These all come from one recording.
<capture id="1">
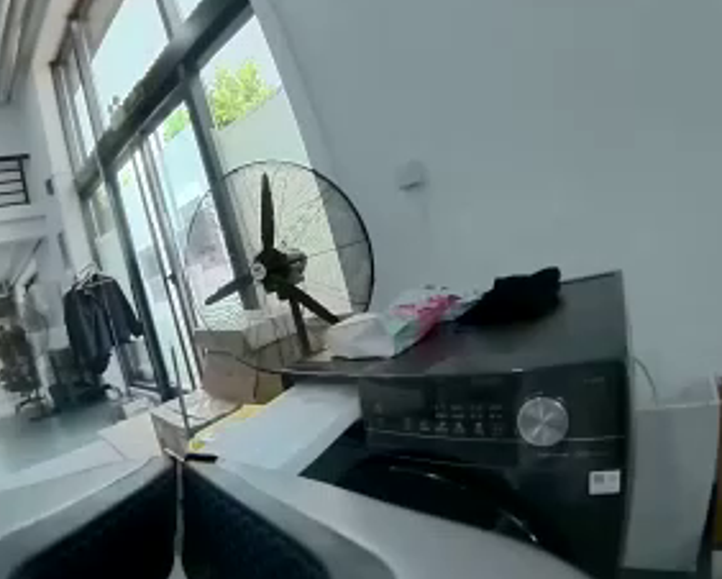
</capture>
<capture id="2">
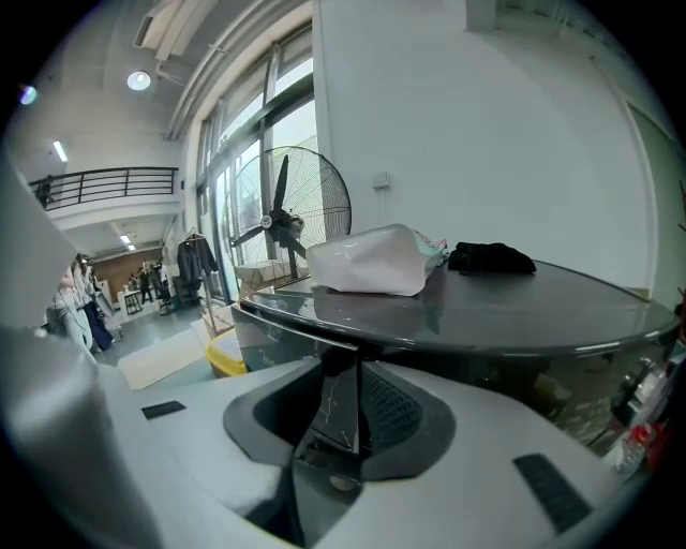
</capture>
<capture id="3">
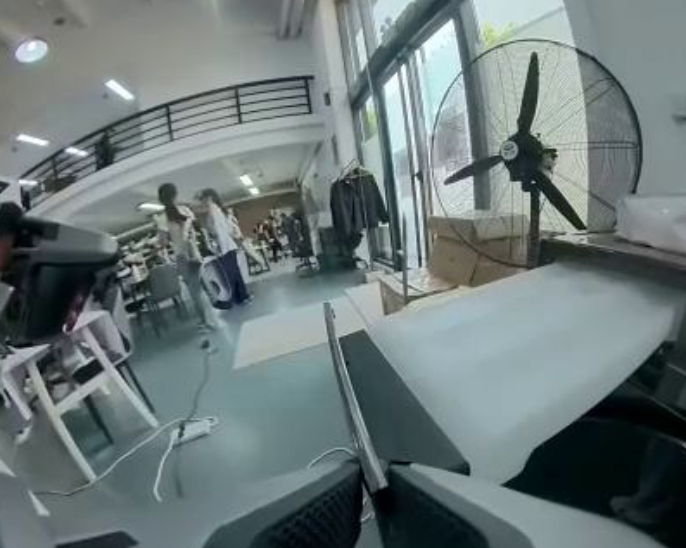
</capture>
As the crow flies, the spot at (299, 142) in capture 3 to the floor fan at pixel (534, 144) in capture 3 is 479 cm.
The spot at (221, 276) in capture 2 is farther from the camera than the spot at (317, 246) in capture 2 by 242 cm.
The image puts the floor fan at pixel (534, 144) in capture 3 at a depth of 74 cm.
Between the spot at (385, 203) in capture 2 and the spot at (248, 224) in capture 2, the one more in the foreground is the spot at (385, 203) in capture 2.
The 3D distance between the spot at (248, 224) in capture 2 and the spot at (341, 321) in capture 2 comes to 238 cm.
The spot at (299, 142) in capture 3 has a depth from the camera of 485 cm.
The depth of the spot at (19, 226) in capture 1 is 373 cm.
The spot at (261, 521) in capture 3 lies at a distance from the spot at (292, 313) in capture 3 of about 289 cm.
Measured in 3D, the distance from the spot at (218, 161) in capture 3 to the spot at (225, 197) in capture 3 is 70 cm.
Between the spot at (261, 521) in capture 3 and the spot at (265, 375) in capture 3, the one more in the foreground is the spot at (261, 521) in capture 3.
